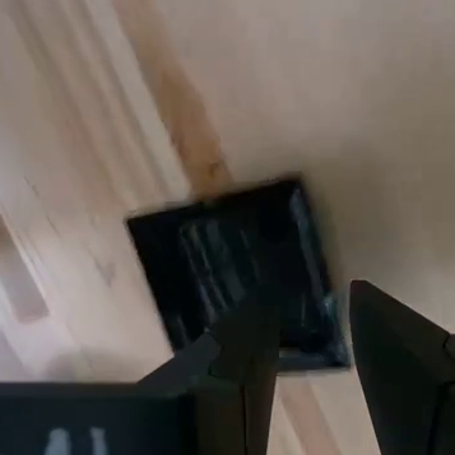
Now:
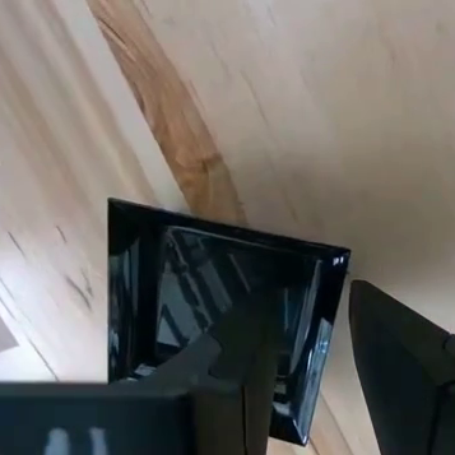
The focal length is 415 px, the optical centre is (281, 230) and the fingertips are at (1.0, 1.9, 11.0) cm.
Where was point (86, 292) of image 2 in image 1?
[108, 270]
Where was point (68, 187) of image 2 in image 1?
[99, 182]
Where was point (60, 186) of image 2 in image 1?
[93, 181]
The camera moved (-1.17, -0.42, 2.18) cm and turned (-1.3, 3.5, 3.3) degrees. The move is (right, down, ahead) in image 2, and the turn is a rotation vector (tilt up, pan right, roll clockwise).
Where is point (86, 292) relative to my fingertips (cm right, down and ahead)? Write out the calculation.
Same point in image 1: (108, 270)
Lens distortion: small
With the camera's turn undone = (108, 270) rotated by (1.3, -3.5, -3.3) degrees = (80, 272)
Parallax in y = 272 - 292 = -20 px
Pixels from centre = 272 - 230 = 42 px
Depth = (focal length · move down - pixels from centre · move ahead) / parallax = (415 · (-0.42) - 42 · 2.18) / (-20) = (-174.3 - 91.56) / (-20) = -265.86 / (-20) = 13.3 cm
Right of the camera = (x - centre x) · depth / focal length = (86 - 281) · 13.3 / 415 = -6.2 cm
Down from the camera = (y - centre y) · depth / focal length = (292 - 230) · 13.3 / 415 = 2.0 cm
Offset = (right, down, depth) - fingertips = (-6.2, 2.0, 13.3) - (1.0, 1.9, 11.0) = (-7.2, 0.1, 2.3) cm
Between the fingers? no
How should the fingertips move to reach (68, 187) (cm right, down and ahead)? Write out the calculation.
Same point in image 1: (99, 182)
Lens distortion: small
With the camera's turn undone = (99, 182) rotated by (1.3, -3.5, -3.3) degrees = (65, 183)
Parallax in y = 183 - 187 = -4 px, too small to triangulate
Estimated depth ≈ 12.4 cm
Right of the camera = (x - centre x) · depth / focal length = (68 - 281) · 12.4 / 415 = -6.4 cm
Down from the camera = (y - centre y) · depth / focal length = (187 - 230) · 12.4 / 415 = -1.3 cm
Offset = (right, down, depth) - fingertips = (-6.4, -1.3, 12.4) - (1.0, 1.9, 11.0) = (-7.4, -3.2, 1.4) cm
Between the fingers? no
